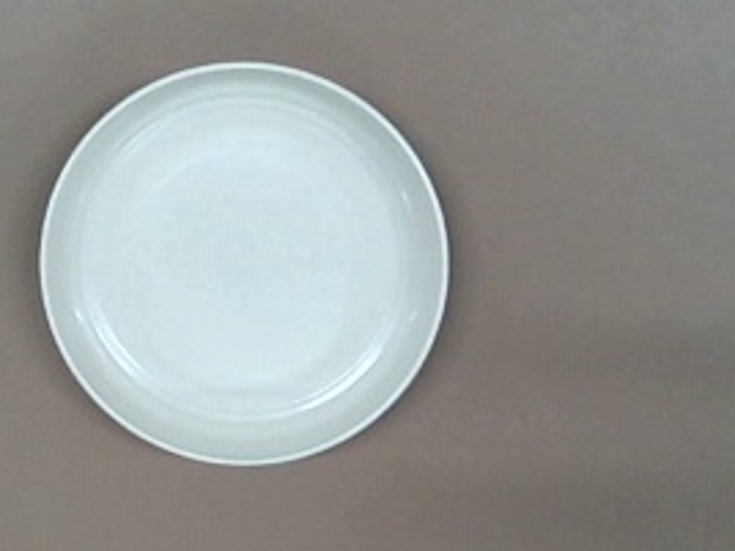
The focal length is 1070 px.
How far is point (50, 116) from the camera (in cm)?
52.1
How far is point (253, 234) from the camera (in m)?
0.531
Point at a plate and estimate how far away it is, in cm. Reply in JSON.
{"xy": [242, 264], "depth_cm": 53.5}
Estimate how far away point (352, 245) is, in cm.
53.2
